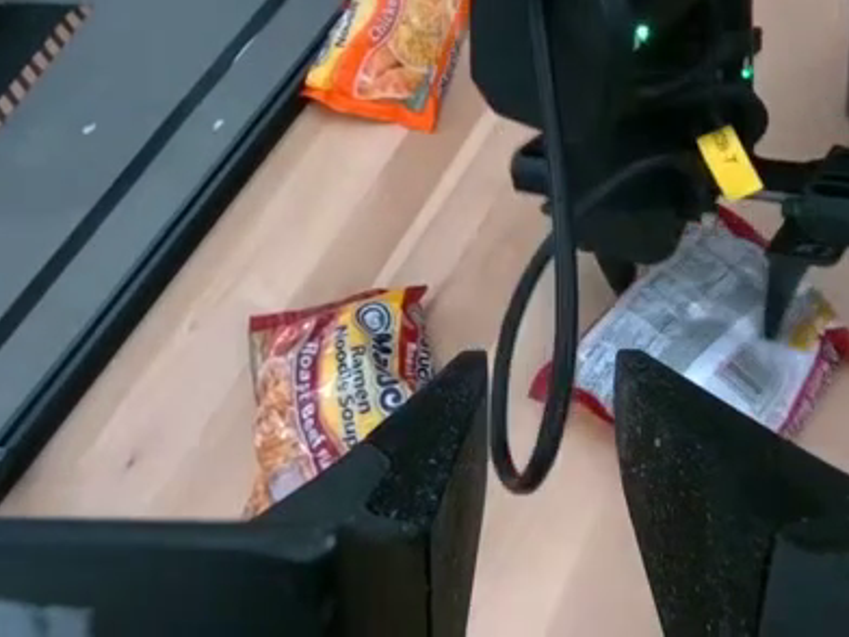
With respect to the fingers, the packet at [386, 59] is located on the left.
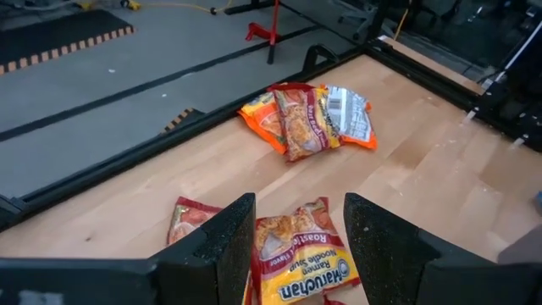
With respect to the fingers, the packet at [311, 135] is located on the right.
